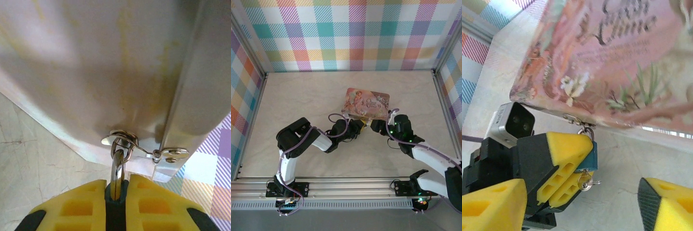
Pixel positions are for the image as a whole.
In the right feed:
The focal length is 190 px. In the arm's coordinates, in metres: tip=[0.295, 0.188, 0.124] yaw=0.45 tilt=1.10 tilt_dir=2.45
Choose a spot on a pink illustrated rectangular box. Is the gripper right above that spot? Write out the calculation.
Pink illustrated rectangular box: pixel (658, 57)
Going straight down, the gripper lands at: (613, 192)
Offset right in the image ≈ 0.045 m
Offset up in the image ≈ 0.075 m
Image right, in the arm's axes = (cos(yaw), sin(yaw)) = (cos(0.45), sin(0.45)) = (0.900, 0.435)
Image up, in the arm's axes = (-sin(yaw), cos(yaw)) = (-0.435, 0.900)
Move = offset right × image right + offset up × image up = 0.045 × (0.900, 0.435) + 0.075 × (-0.435, 0.900) = (0.008, 0.087) m
Target = tip + move = (0.295, 0.188) + (0.008, 0.087) = (0.303, 0.275) m
Length of the move = √(0.008² + 0.087²) = 0.087 m
Lined up (within 0.02 m)? 0.087 ≥ 0.02, so no
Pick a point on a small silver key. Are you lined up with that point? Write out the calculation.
Small silver key: pixel (583, 182)
Going straight down, the gripper lands at: (613, 192)
Offset right in the image ≈ -0.054 m
Offset up in the image ≈ 0.016 m
Image right, in the arm's axes = (cos(yaw), sin(yaw)) = (cos(0.45), sin(0.45)) = (0.900, 0.435)
Image up, in the arm's axes = (-sin(yaw), cos(yaw)) = (-0.435, 0.900)
Move = offset right × image right + offset up × image up = -0.054 × (0.900, 0.435) + 0.016 × (-0.435, 0.900) = (-0.056, -0.009) m
Target = tip + move = (0.295, 0.188) + (-0.056, -0.009) = (0.239, 0.179) m
Length of the move = √((-0.056)² + (-0.009)²) = 0.057 m
Lined up (within 0.02 m)? 0.057 ≥ 0.02, so no
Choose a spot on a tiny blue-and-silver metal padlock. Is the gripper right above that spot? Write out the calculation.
Tiny blue-and-silver metal padlock: pixel (593, 157)
Going straight down, the gripper lands at: (613, 192)
Offset right in the image ≈ -0.031 m
Offset up in the image ≈ 0.033 m
Image right, in the arm's axes = (cos(yaw), sin(yaw)) = (cos(0.45), sin(0.45)) = (0.900, 0.435)
Image up, in the arm's axes = (-sin(yaw), cos(yaw)) = (-0.435, 0.900)
Move = offset right × image right + offset up × image up = -0.031 × (0.900, 0.435) + 0.033 × (-0.435, 0.900) = (-0.042, 0.016) m
Target = tip + move = (0.295, 0.188) + (-0.042, 0.016) = (0.253, 0.204) m
Length of the move = √((-0.042)² + 0.016²) = 0.045 m
Lined up (within 0.02 m)? 0.045 ≥ 0.02, so no
